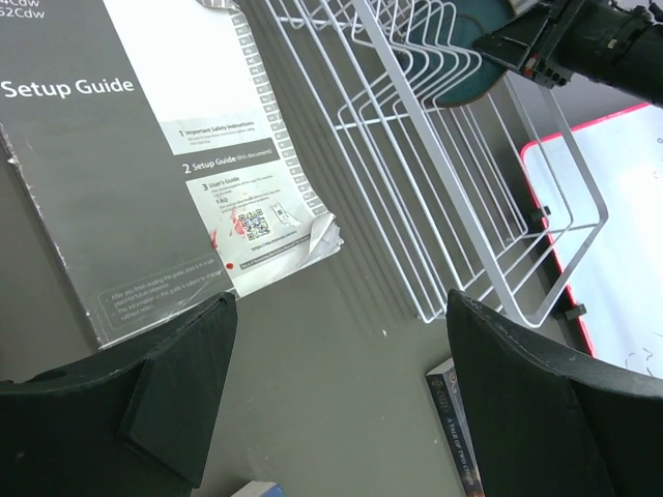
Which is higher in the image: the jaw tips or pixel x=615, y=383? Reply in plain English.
In the image, the jaw tips appear higher than pixel x=615, y=383.
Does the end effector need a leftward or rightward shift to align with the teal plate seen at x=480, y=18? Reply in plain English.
With the gripper as reference, the teal plate seen at x=480, y=18 sits to the right.
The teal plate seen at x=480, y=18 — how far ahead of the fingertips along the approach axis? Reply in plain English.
Along the gripper's pointing direction, the teal plate seen at x=480, y=18 lies ahead of the fingertips by 16.1 in.
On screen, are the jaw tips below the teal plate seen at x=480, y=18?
Yep.
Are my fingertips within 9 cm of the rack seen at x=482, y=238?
nope
